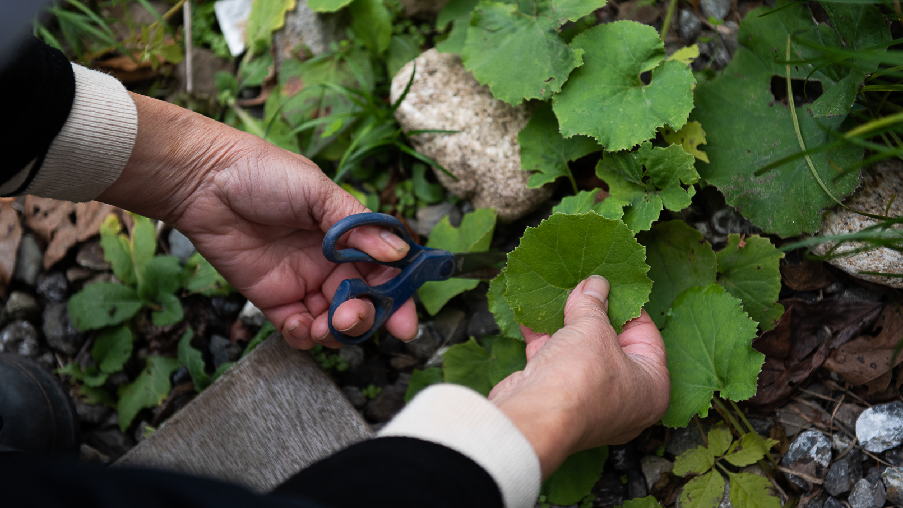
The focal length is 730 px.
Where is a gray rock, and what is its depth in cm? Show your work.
Position in the image: (474, 137)
Edges: (411, 62), (526, 213)
Size in pixels = √((526 - 411)² + (213 - 62)²) = 190 px
Actual size ≈ 14.9 cm
Depth = focal length · actual size / size in pixels = 730 · 14.9 / 190 = 57.2 cm
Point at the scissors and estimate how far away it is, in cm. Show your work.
Position in the image: (402, 282)
Edges: (339, 284), (505, 254)
Size in pixels = √((505 - 339)² + (284 - 254)²) = 169 px
Actual size ≈ 11.4 cm
Depth = focal length · actual size / size in pixels = 730 · 11.4 / 169 = 49.2 cm
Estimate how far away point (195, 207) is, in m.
0.51
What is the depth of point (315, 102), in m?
0.63
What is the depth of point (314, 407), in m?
0.52
